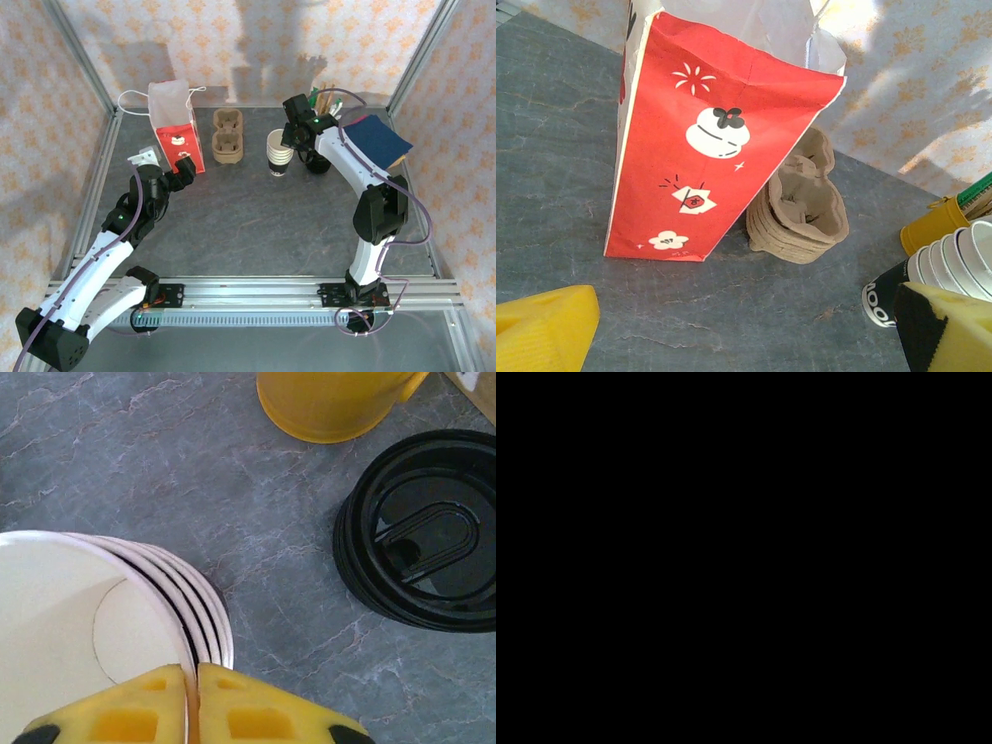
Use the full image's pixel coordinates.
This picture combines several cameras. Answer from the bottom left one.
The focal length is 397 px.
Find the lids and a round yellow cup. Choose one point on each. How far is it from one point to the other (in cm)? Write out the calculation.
Lids: at (427, 543), depth ≈ 18.3 cm
Round yellow cup: at (331, 380), depth ≈ 17.9 cm
Offset in the image plane ≈ 8.8 cm
Depth offset = 18.3 - 17.9 = 0.4 cm
Straight-line distance = √(offset in the image plane² + depth offset²) = √(8.8² + 0.4²) = 8.8 cm
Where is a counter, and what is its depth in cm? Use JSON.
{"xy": [118, 418], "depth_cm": 29.0}
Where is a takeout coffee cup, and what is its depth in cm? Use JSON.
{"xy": [7, 639], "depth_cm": 13.4}
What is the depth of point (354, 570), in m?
0.18
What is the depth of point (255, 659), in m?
0.26
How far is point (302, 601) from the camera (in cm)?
25.4
